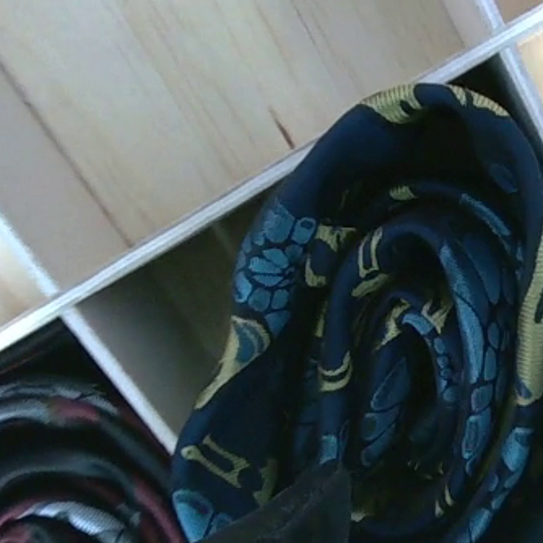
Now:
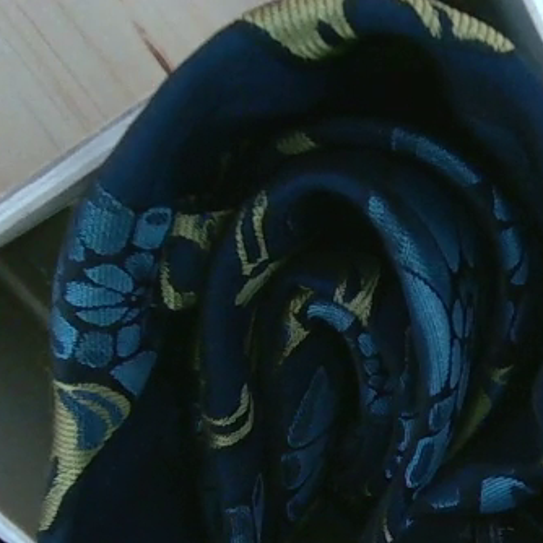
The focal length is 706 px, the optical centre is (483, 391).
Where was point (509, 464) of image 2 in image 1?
moved
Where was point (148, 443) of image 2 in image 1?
[274, 366]
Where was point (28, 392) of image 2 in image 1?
[175, 353]
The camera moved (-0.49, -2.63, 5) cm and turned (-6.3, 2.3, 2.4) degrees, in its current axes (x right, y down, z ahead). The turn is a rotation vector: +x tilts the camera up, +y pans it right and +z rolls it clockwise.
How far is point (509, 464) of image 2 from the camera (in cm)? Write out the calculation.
Same point in image 1: it moved, so can't triangulate
Depth by eye ≈ 9.5 cm
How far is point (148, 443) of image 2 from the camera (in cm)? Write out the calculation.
Same point in image 1: (274, 366)
Lens distortion: small
Without the rotation = (274, 366) rotated by (6.3, -2.3, -2.4) degrees = (238, 296)
Disparity in y = 296 - 443 = -147 px
Pixels from centre = 296 - 391 = -95 px
Depth = (focal length · move down - pixels from centre · move ahead) / disparity = (706 · (-2.63) - (-95) · 5) / (-147) = (-1856.78 - (-475)) / (-147) = -1381.78 / (-147) = 9.4 cm
